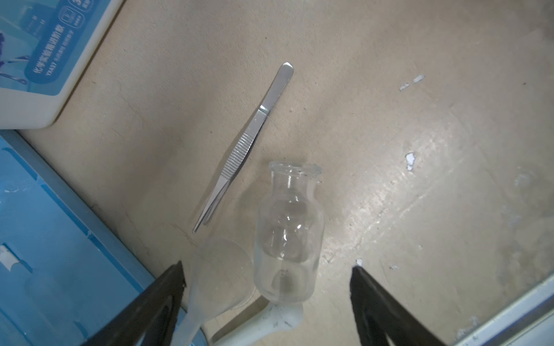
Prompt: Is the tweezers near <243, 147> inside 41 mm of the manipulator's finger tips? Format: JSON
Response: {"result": false}

